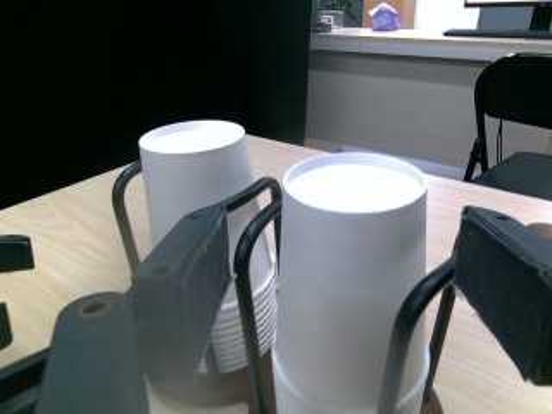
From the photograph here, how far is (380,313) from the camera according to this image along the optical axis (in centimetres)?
13.1

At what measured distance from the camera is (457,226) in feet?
1.251

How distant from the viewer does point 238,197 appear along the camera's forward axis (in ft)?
0.597

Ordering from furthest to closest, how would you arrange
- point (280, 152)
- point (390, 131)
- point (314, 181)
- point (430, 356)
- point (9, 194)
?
1. point (390, 131)
2. point (9, 194)
3. point (280, 152)
4. point (430, 356)
5. point (314, 181)

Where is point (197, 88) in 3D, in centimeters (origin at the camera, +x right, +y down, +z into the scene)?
(-30.4, -46.4, 150.3)

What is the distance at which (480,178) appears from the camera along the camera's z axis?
0.991 metres

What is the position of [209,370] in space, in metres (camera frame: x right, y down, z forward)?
(-0.039, 0.097, 0.225)

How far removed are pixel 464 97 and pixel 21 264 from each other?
1464 mm

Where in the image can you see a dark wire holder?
(244,259)

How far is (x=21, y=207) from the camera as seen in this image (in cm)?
47.5

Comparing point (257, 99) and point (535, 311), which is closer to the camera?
point (535, 311)

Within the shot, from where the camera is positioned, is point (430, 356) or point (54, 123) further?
point (54, 123)

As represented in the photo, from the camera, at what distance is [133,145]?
136.5 centimetres

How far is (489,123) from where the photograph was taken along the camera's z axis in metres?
1.327

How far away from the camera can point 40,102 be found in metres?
1.122

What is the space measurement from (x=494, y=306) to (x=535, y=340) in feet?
0.048

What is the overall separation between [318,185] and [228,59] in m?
1.464

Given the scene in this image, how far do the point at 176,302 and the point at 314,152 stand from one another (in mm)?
532
